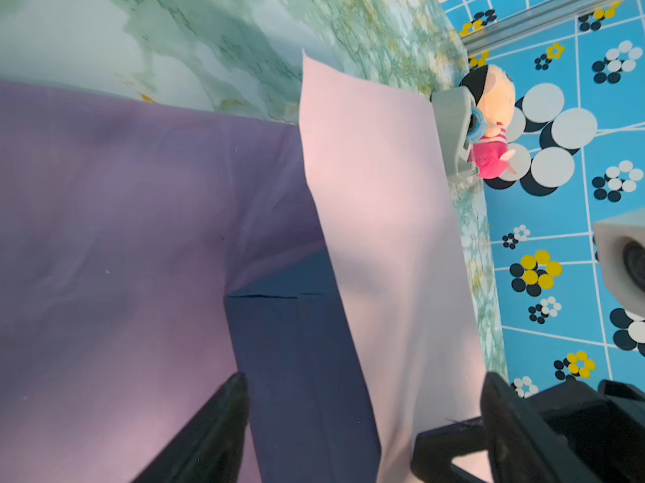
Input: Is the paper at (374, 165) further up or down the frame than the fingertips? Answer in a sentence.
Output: In the frame, the paper at (374, 165) appears further up.
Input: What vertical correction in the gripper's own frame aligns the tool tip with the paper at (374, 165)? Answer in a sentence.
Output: The TCP, moving up or down in the gripper's own frame to center on the paper at (374, 165), needs to go 4.0 centimeters up.
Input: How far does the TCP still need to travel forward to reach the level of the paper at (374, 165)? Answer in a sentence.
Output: Only counting the approach direction, the paper at (374, 165) is forward of the fingertip plane by 6.4 centimeters.
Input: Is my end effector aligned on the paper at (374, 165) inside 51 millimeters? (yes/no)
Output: yes
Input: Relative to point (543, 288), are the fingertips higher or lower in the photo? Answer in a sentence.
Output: In the photo, the fingertips appear lower than point (543, 288).
